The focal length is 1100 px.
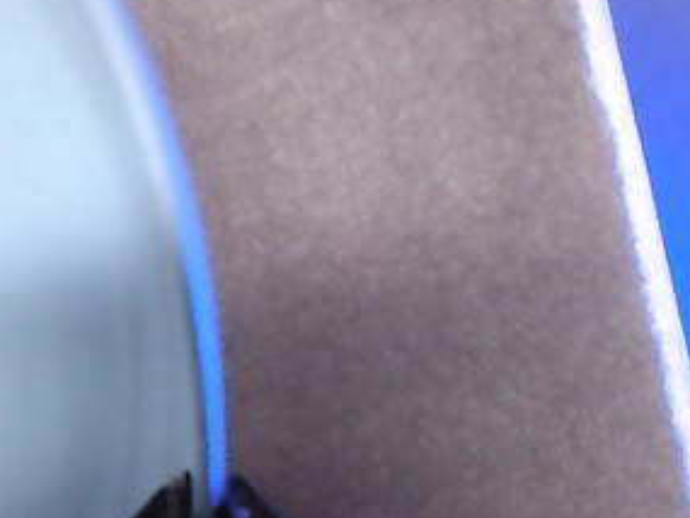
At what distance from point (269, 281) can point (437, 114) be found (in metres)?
0.052

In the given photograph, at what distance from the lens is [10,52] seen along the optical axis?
5.98 inches

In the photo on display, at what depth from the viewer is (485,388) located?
0.228 m

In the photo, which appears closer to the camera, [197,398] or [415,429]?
[197,398]

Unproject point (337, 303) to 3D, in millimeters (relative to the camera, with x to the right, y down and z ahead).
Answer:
(-2, 10, 243)

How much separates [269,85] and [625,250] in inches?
3.47

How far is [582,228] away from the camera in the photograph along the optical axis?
225mm

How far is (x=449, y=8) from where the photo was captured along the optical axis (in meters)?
0.242

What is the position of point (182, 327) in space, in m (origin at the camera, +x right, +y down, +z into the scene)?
(-0.022, 0.009, 0.145)

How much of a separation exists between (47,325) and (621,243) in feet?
0.389

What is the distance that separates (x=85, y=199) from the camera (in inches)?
5.88

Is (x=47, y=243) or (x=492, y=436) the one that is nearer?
(x=47, y=243)

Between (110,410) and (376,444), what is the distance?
0.098 metres

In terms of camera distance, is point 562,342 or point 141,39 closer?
point 562,342

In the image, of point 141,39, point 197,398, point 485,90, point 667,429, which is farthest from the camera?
point 141,39

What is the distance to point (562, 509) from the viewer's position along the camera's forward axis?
0.219 m

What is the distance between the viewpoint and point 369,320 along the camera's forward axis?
0.785 feet

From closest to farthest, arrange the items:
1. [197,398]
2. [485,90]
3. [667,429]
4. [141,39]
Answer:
[197,398], [667,429], [485,90], [141,39]

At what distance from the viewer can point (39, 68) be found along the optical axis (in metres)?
0.151

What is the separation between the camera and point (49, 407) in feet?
0.491

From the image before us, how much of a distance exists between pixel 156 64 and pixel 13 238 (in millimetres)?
124

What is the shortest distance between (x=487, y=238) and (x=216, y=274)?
0.063 metres

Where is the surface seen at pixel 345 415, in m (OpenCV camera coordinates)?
(0.000, 0.034, 0.239)
